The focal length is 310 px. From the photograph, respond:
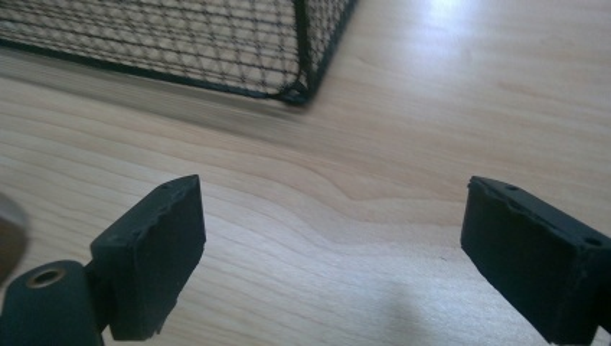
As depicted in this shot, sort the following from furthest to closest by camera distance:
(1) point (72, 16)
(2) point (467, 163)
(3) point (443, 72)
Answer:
1. (1) point (72, 16)
2. (3) point (443, 72)
3. (2) point (467, 163)

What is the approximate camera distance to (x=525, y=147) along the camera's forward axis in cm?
16.9

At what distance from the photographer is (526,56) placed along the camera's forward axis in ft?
0.692

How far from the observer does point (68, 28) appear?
0.836ft

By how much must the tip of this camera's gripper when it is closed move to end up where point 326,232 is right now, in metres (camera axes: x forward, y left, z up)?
(0.035, -0.001, -0.020)

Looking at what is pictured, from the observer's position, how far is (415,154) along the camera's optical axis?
0.170m

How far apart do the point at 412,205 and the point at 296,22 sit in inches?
4.08

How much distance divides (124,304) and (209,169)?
11.3cm

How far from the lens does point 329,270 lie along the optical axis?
0.138 m

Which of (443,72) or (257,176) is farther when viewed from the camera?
(443,72)

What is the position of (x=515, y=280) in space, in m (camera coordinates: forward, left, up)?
(0.075, -0.051, -0.026)

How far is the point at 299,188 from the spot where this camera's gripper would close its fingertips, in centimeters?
5.1

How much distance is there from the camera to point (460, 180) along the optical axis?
160 mm

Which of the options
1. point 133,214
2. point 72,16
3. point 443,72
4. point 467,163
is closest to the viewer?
point 133,214

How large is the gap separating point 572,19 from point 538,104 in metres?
0.105

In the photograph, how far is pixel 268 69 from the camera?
21.3cm

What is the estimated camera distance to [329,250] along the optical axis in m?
0.143

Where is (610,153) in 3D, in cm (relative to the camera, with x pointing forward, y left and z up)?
(16.5, -16.2, 1.1)

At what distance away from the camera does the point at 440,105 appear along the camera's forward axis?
18.9cm

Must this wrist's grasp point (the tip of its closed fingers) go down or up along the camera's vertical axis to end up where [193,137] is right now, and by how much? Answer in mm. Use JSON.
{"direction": "up", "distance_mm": 29}

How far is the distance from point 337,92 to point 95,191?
0.150 m

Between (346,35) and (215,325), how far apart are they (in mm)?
208

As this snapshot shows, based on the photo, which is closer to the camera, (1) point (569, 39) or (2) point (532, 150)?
(2) point (532, 150)

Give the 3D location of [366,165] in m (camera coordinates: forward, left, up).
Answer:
(0.168, -0.033, 0.005)

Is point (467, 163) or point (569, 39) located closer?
point (467, 163)

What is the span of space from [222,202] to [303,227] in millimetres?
43

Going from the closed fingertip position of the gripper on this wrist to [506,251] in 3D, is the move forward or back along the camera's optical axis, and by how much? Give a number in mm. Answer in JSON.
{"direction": "back", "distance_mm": 36}
